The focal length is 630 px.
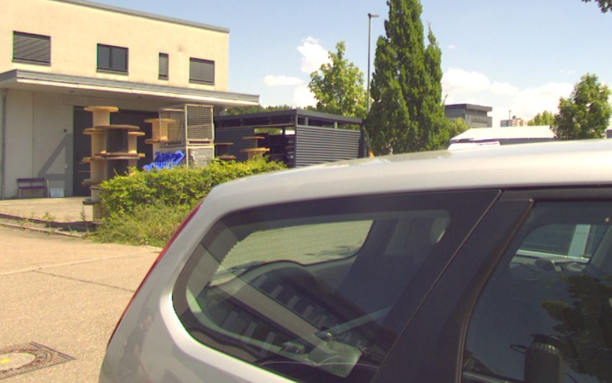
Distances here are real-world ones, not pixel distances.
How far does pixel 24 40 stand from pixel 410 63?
56.0 ft

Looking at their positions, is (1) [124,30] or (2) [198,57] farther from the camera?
(2) [198,57]

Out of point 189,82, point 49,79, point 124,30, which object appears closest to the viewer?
point 49,79

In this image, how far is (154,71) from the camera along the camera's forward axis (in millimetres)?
32052

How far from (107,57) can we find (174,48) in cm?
373

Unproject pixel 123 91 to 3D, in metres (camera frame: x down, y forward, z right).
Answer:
(-4.31, 27.79, -8.10)

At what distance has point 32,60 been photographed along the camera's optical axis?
1106 inches

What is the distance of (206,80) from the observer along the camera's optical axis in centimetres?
3432

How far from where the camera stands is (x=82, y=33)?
29444 mm

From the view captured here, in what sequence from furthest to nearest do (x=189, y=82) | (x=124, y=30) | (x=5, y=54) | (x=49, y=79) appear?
1. (x=189, y=82)
2. (x=124, y=30)
3. (x=5, y=54)
4. (x=49, y=79)

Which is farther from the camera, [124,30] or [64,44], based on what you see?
[124,30]

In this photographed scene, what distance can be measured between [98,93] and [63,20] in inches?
168

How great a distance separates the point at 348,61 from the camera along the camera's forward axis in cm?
3493

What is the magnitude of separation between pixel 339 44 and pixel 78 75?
544 inches

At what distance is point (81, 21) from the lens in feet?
96.4

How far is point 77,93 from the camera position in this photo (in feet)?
90.6

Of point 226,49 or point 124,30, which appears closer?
point 124,30

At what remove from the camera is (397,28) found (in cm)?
2683

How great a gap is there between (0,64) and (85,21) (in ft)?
14.7

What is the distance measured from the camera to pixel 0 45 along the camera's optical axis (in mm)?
27025

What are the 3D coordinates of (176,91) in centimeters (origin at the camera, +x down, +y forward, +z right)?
(-461, 2952, -611)

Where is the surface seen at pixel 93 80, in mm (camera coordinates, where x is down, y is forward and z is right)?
(-4643, 26935, -9138)

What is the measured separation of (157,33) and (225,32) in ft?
14.0
